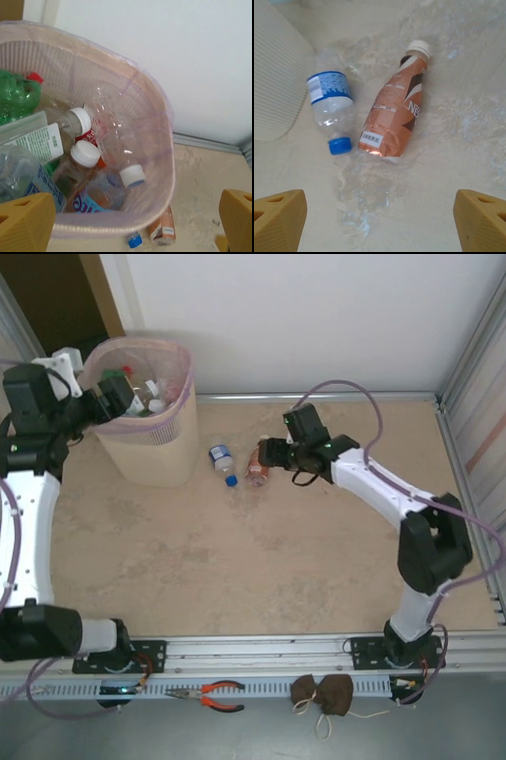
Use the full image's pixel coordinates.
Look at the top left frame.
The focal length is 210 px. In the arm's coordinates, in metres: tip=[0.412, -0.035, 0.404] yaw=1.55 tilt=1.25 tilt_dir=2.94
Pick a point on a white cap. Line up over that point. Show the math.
White cap: pixel (133, 175)
Spot straight below the gripper: (78, 241)
Offset right in the picture ~ 0.067 m
Offset up in the picture ~ 0.093 m
Picture right, in the arm's axes = (cos(yaw), sin(yaw)) = (cos(1.55), sin(1.55)) = (0.021, 1.000)
Picture up, in the arm's axes = (-sin(yaw), cos(yaw)) = (-1.000, 0.021)
Move = offset right * picture right + offset up * picture up = 0.067 * (0.021, 1.000) + 0.093 * (-1.000, 0.021) = (-0.092, 0.069) m
Target = tip + move = (0.412, -0.035) + (-0.092, 0.069) = (0.320, 0.034) m
Length of the move = sqrt((-0.092)**2 + 0.069**2) = 0.115 m
Lined up before moving (within 0.02 m)? 0.115 >= 0.02, so no
